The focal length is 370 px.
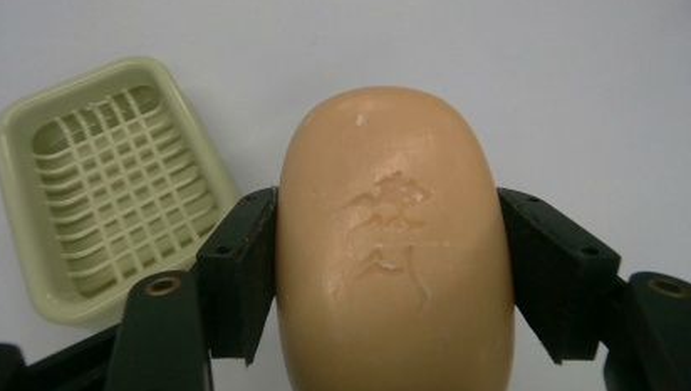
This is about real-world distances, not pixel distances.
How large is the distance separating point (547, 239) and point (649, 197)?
16.7cm

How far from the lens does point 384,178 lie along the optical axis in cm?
7.7

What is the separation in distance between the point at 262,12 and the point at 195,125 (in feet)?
0.395

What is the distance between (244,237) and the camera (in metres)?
0.072

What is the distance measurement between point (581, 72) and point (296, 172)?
0.224 metres

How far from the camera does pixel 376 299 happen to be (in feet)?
0.229

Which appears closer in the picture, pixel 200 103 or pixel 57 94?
pixel 57 94

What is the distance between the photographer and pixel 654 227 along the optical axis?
18.1 cm

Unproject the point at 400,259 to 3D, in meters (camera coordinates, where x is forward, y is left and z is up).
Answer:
(0.072, -0.011, -0.013)

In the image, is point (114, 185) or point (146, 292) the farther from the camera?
point (114, 185)

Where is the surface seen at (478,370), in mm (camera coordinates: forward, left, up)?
(70, -26, -34)

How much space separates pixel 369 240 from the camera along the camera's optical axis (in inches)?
2.89

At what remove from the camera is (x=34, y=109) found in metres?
0.178

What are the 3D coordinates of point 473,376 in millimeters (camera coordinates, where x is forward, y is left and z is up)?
(70, -25, -35)

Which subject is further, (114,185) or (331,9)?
(331,9)

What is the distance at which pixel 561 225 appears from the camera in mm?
75

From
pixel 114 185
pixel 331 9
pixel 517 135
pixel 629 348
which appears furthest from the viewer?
pixel 331 9

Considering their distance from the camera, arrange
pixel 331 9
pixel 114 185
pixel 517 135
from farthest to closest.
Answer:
pixel 331 9, pixel 517 135, pixel 114 185

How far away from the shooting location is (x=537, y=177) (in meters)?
0.194

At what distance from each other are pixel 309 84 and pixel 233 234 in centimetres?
16.6

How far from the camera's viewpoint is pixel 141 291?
6.4 cm

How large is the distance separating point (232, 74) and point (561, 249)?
21.0cm

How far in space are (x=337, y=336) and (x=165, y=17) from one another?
0.261 metres
